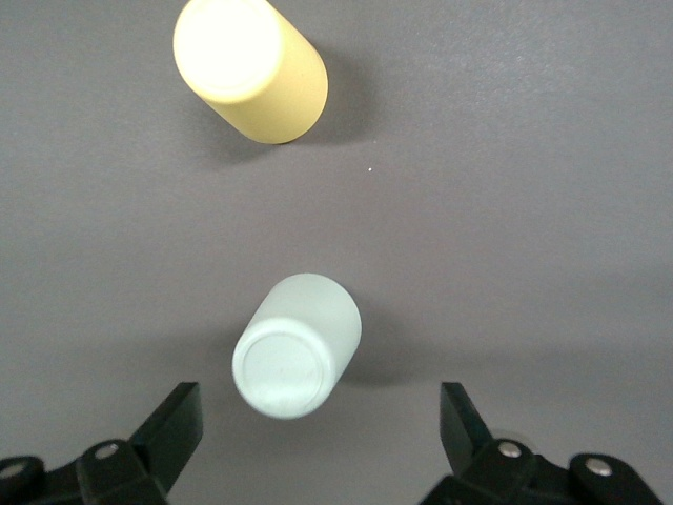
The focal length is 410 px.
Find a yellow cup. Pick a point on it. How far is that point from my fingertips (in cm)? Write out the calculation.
Where the fingertips would meet: at (312, 402), depth ≈ 16.4 cm
Yellow cup: at (248, 63), depth ≈ 19.6 cm
Ahead = object depth - fingertip depth = 19.6 - 16.4 = 3.2 cm
Right of the fingertips ≈ -3.3 cm
Down from the fingertips ≈ -15.2 cm
Straight-line distance = √(ahead² + right² + down²) = √(3.2² + (-3.3)² + (-15.2)²) = 15.9 cm
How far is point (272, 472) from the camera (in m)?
0.314
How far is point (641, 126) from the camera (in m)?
0.262
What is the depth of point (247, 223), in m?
0.292
